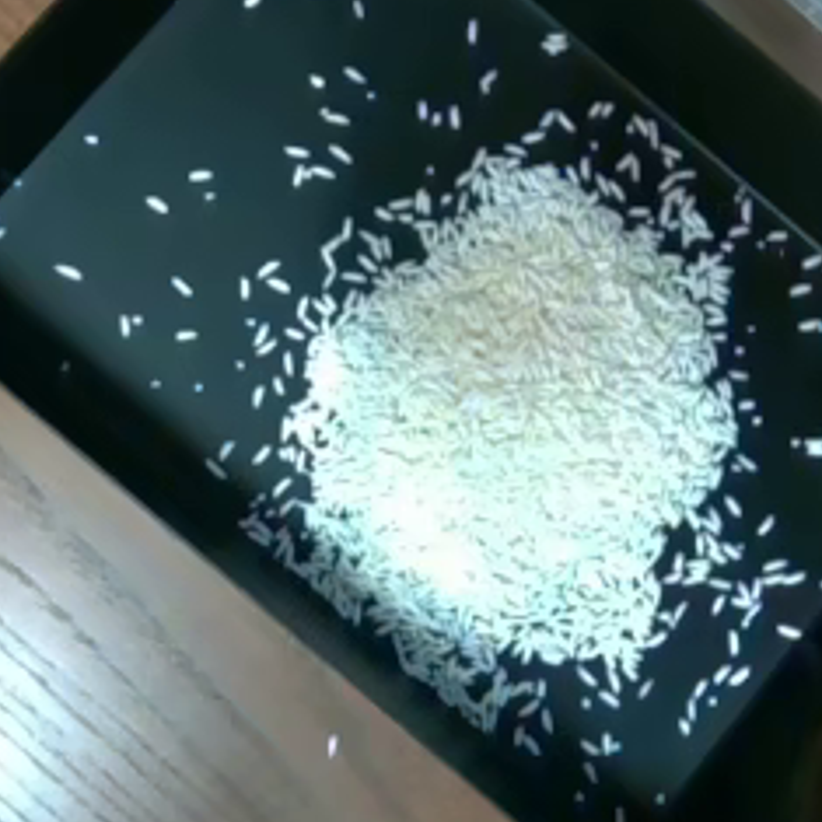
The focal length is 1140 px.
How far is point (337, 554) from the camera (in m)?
0.308
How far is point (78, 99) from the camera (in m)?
0.309
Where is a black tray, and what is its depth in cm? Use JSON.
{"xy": [78, 204], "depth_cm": 31.1}
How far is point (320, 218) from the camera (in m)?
0.313
